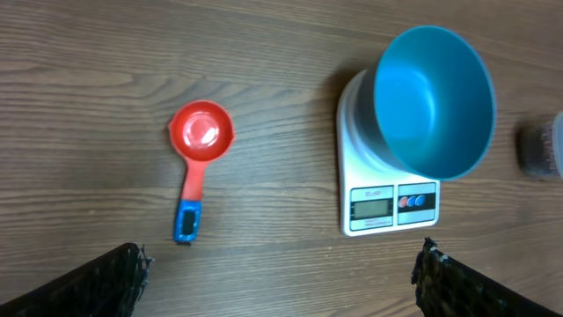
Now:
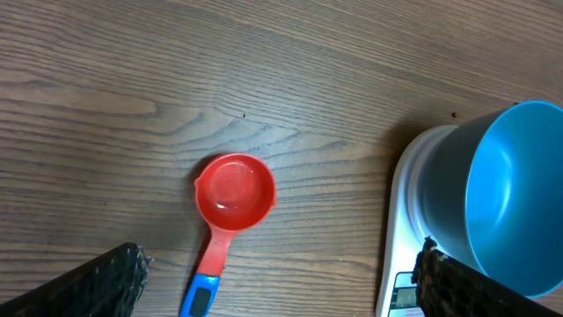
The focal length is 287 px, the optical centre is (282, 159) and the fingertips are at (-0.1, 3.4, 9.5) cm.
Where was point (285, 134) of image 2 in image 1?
[240, 88]
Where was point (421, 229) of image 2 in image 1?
[363, 150]
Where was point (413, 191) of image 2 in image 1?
[351, 121]
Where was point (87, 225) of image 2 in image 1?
[92, 173]
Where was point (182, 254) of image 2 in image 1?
[170, 189]
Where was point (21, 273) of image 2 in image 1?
[48, 211]
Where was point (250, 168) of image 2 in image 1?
[212, 113]
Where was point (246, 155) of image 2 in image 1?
[207, 101]
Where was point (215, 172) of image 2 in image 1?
[184, 117]
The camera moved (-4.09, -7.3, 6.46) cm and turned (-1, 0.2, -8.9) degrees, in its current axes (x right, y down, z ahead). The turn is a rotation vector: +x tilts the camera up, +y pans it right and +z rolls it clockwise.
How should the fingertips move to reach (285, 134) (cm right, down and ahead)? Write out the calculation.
In image 1: (240, 88)
Lens distortion: small
With the camera's turn undone = (240, 88) rotated by (1, -0.2, 8.9) degrees = (251, 77)
Shift in y = 77 - 134 = -57 px
Pixels from centre = 77 - 159 = -82 px
Depth = (focal length · move down - pixels from centre · move ahead) / shift = (287 · (-7.3) - (-82) · 6.46) / (-57) = (-2095.1 - (-529.72)) / (-57) = -1565.38 / (-57) = 27.5 cm
Right of the camera = (x - centre x) · depth / focal length = (285 - 282) · 27.5 / 287 = 0.3 cm
Down from the camera = (y - centre y) · depth / focal length = (134 - 159) · 27.5 / 287 = -2.4 cm
From the fingertips = (right, down, depth) - fingertips = (0.3, -2.4, 27.5) - (-0.1, 3.4, 9.5) = (0.4, -5.8, 18.0) cm
Would closing now pinch that exact spot? no
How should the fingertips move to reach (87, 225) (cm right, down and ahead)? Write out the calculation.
In image 1: (92, 173)
Lens distortion: small
With the camera's turn undone = (92, 173) rotated by (1, -0.2, 8.9) degrees = (91, 138)
Shift in y = 138 - 225 = -87 px
Pixels from centre = 138 - 159 = -21 px
Depth = (focal length · move down - pixels from centre · move ahead) / shift = (287 · (-7.3) - (-21) · 6.46) / (-87) = (-2095.1 - (-135.66)) / (-87) = -1959.44 / (-87) = 22.5 cm
Right of the camera ≈ -15.5 cm
Down from the camera ≈ 5.3 cm
From the fingertips = (right, down, depth) - fingertips = (-15.5, 5.3, 22.5) - (-0.1, 3.4, 9.5) = (-15.4, 1.9, 13.0) cm
Would closing now pinch that exact spot? no
